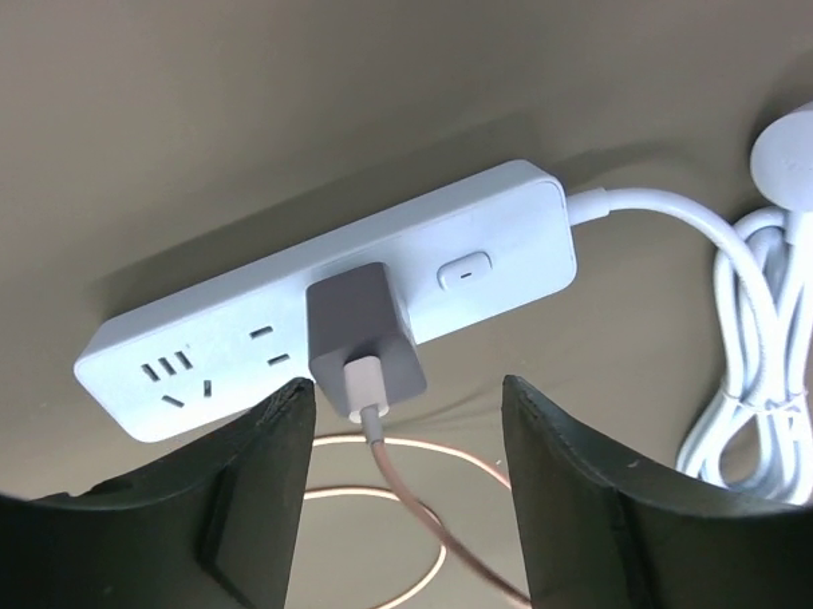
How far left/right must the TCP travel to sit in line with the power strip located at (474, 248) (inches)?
Roughly 0.9 inches right for the power strip located at (474, 248).
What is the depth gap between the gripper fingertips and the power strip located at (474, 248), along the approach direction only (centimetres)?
Still 4.8 centimetres.
